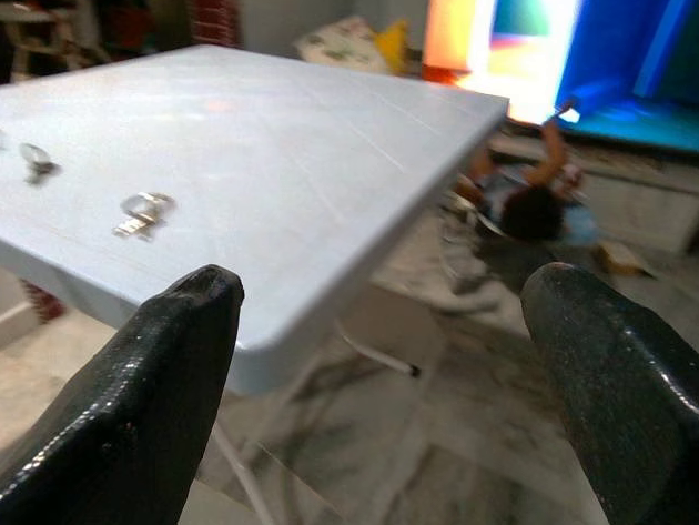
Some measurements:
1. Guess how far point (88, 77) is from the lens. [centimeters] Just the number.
85.9
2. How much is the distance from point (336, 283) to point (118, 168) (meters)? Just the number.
0.315
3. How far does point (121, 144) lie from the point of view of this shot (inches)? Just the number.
21.7
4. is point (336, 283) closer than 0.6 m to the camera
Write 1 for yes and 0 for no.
1
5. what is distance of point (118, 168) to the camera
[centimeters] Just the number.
49.2
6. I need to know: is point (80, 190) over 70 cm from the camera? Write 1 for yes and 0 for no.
0
